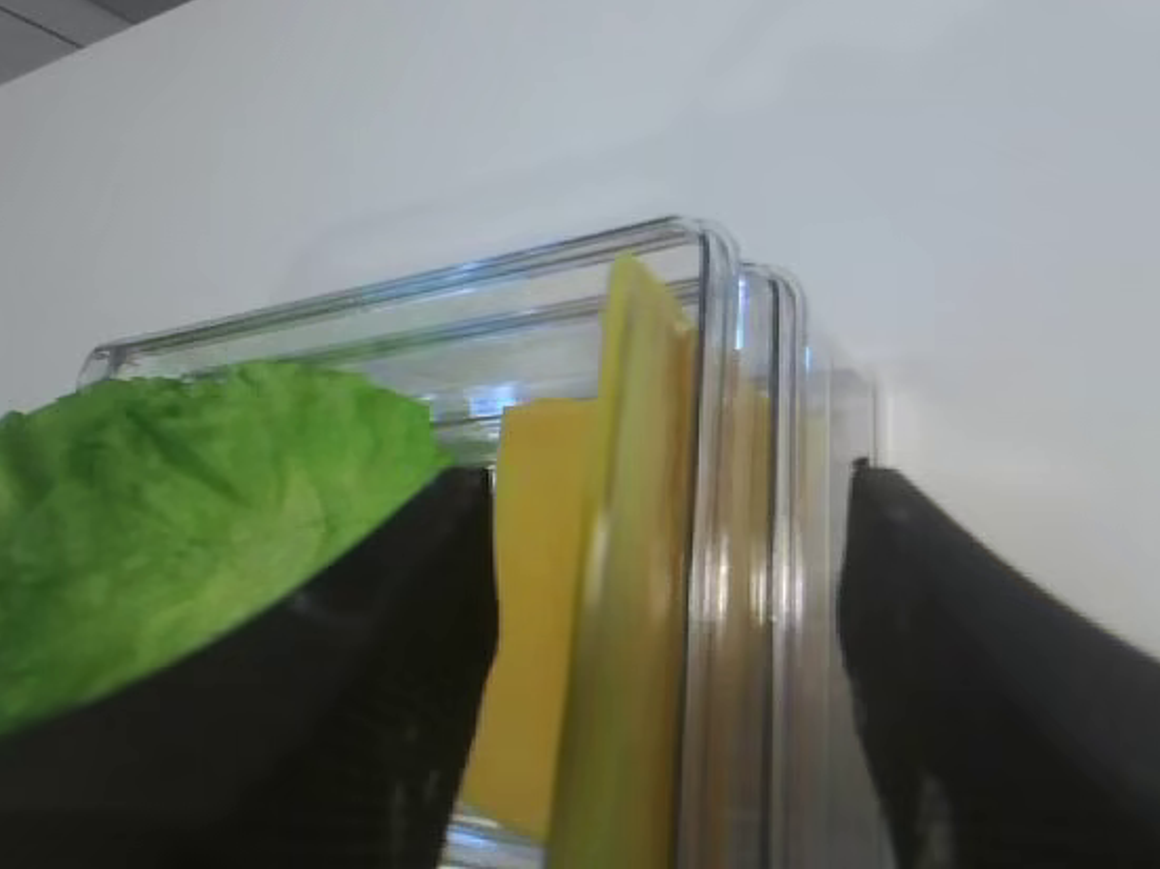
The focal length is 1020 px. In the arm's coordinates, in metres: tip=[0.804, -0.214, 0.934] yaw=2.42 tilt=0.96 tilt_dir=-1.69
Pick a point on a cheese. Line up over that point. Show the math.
Cheese: pixel (634, 554)
Going straight down, the gripper lands at: (989, 614)
Error right in the picture ~ -0.013 m
Error up in the picture ~ 0.002 m
Picture right, in the arm's axes = (cos(yaw), sin(yaw)) = (cos(2.42), sin(2.42)) = (-0.751, 0.661)
Picture up, in the arm's axes = (-sin(yaw), cos(yaw)) = (-0.661, -0.751)
Move = error right * picture right + error up * picture up = -0.013 * (-0.751, 0.661) + 0.002 * (-0.661, -0.751) = (0.008, -0.010) m
Target = tip + move = (0.804, -0.214) + (0.008, -0.010) = (0.812, -0.224) m
Length of the move = sqrt(0.008**2 + (-0.010)**2) = 0.013 m
Lined up before the move (within 0.02 m)? 0.013 < 0.02, so yes
